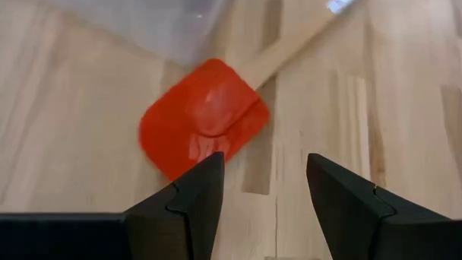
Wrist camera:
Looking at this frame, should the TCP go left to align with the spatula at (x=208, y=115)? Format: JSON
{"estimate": true}

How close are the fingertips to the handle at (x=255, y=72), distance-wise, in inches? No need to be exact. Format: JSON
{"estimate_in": 4}

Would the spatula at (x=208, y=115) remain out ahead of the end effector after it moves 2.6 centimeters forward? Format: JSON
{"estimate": true}

